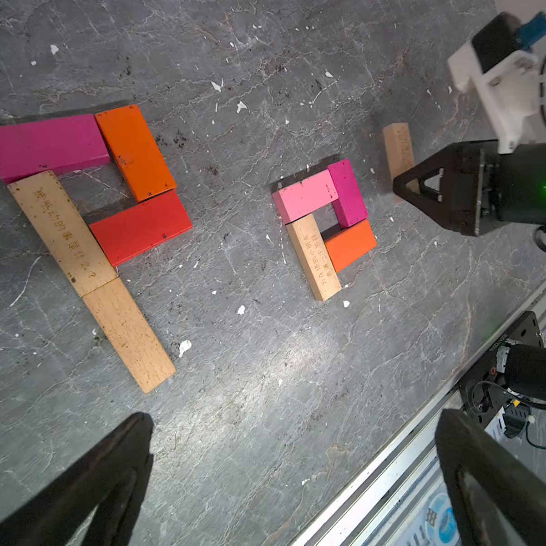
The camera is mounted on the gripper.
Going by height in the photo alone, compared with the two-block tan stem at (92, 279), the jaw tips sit lower.
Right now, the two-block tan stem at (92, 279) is 0.174 metres from the gripper tips.
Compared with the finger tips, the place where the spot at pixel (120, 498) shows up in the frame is lower.
